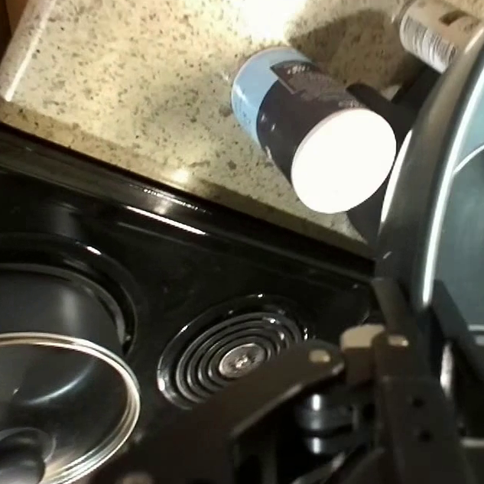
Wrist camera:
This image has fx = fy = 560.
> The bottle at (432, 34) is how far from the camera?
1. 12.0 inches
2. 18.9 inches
2
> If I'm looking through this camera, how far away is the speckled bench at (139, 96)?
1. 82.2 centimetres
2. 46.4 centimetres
2
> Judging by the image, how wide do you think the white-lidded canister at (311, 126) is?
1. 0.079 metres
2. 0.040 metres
1
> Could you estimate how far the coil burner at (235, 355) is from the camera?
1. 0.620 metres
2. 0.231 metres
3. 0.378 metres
1
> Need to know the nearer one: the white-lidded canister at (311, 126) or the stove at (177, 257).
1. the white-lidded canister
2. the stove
1
